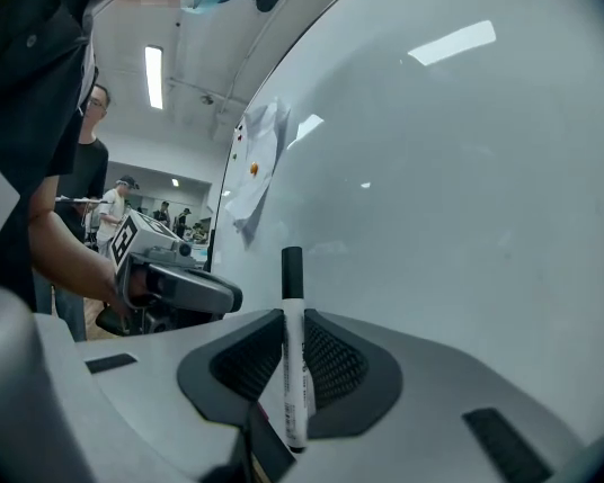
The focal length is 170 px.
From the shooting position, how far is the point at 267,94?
1.240ft

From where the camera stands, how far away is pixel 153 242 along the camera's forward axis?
153 millimetres

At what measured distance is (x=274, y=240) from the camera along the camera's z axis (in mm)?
245

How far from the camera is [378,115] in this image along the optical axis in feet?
0.395

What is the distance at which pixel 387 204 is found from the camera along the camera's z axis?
0.115 m

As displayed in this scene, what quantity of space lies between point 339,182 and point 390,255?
82 millimetres

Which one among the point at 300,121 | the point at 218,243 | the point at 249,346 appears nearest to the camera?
the point at 249,346

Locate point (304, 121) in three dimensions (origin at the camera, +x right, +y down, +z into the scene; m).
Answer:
(0.005, -0.173, 0.210)

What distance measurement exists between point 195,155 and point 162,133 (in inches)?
26.72

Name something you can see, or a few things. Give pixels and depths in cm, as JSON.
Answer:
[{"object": "whiteboard marker", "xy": [294, 360], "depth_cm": 10.6}]

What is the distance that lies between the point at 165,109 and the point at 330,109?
9.861 ft

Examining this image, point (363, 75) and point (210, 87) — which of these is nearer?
point (363, 75)

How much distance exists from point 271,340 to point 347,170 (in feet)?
0.490

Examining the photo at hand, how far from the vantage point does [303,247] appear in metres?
0.190

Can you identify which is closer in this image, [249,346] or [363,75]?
[249,346]

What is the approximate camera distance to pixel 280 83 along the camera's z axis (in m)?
0.316

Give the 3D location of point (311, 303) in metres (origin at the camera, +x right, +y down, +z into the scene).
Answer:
(0.010, 0.064, 0.170)

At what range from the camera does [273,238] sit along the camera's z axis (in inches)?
9.81
